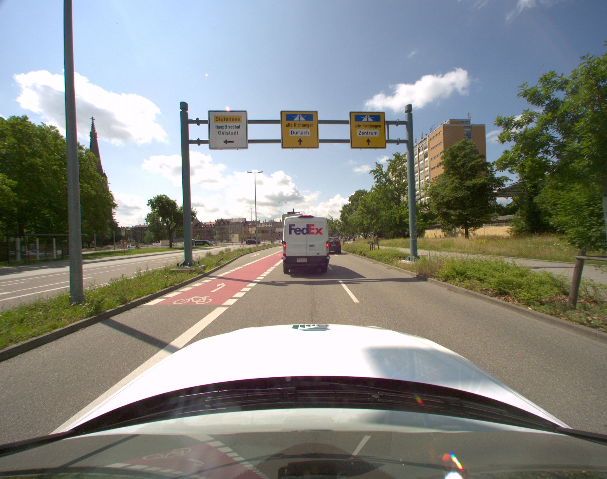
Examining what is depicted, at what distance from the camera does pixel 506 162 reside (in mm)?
4739

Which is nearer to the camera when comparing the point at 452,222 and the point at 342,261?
the point at 342,261

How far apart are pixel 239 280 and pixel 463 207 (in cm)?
2424

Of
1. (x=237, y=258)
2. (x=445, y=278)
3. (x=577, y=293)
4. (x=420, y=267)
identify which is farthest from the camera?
(x=237, y=258)

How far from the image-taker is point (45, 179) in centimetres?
2534

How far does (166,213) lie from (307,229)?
45833 mm

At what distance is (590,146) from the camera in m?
3.78

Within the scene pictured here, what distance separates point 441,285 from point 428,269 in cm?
145

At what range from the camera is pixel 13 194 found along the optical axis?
62.4ft

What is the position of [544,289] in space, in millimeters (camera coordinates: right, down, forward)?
(5031, 1072, 4827)

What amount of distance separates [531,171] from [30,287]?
56.8 feet

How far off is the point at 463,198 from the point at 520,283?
2204cm

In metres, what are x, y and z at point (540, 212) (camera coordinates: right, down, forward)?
(22.55, -2.49, 21.98)

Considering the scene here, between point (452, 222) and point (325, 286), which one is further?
point (452, 222)

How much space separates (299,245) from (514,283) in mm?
6565

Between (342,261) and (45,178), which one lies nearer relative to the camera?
(342,261)

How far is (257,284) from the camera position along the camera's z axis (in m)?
7.68

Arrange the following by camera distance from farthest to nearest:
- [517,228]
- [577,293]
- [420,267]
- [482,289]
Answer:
[517,228], [420,267], [482,289], [577,293]

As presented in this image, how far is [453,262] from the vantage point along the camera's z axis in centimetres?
789

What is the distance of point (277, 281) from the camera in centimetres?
831

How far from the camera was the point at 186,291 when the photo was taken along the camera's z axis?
674 centimetres

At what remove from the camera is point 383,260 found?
13.0m

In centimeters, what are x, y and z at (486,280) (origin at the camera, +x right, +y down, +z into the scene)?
(452, 105, 576)
